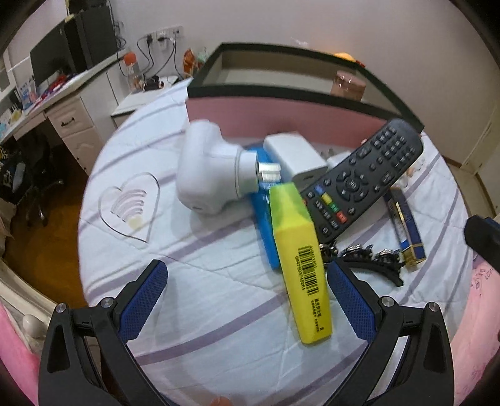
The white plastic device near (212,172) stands 4.9 centimetres high.
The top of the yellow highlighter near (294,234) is 2.8 centimetres above the table.
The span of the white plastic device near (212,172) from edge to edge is 5.0 centimetres.
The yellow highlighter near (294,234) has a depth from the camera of 10.7 centimetres.
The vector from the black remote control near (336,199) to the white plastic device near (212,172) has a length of 8.8 centimetres.
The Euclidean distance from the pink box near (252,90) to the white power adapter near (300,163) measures 7.8 centimetres.
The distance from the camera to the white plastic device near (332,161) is 15.8 centimetres.
